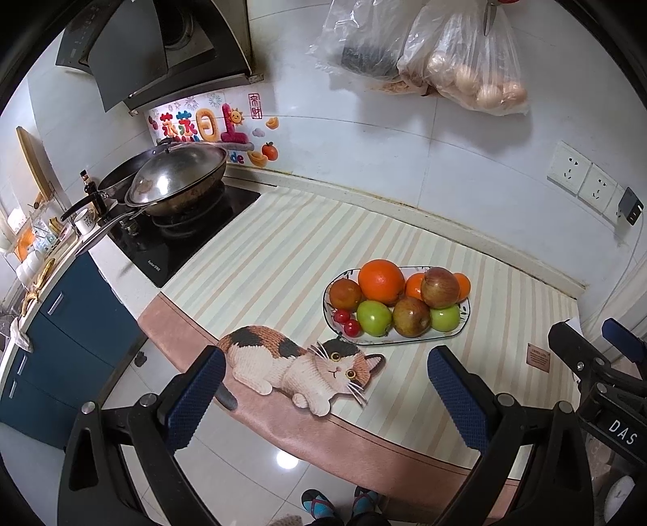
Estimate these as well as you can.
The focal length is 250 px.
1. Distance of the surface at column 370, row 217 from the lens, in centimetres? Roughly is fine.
about 61 centimetres
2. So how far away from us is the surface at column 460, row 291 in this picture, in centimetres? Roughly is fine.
about 39 centimetres
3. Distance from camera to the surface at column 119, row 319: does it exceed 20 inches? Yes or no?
yes
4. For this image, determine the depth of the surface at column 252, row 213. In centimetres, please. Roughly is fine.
about 65 centimetres
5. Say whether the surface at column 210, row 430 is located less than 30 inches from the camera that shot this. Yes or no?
no
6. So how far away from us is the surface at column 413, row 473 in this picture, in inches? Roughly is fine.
about 10 inches
